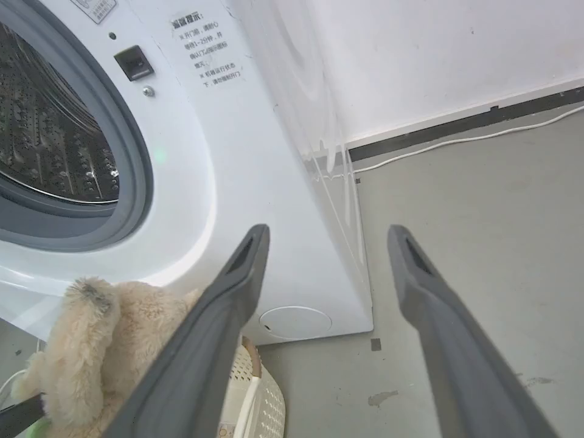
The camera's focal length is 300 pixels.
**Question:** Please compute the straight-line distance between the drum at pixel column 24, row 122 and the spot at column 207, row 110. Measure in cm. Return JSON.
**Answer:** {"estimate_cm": 31.6}

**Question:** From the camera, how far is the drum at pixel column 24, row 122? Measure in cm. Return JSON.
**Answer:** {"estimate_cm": 39.2}

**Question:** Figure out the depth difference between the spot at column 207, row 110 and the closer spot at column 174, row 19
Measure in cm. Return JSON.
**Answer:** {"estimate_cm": 4.0}

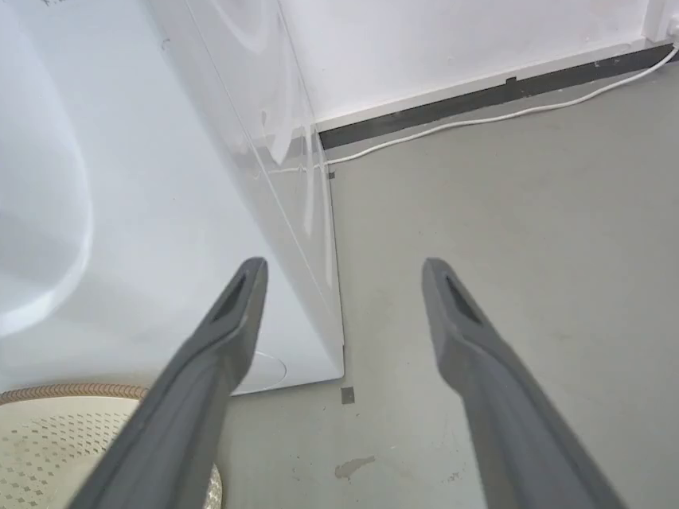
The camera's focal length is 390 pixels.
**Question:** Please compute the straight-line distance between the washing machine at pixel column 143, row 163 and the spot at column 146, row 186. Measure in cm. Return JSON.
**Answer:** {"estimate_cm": 1.8}

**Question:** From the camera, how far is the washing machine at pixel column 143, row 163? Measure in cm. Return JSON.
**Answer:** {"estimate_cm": 23.0}

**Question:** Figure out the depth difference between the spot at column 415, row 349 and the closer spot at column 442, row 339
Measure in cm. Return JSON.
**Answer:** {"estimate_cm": 41.4}

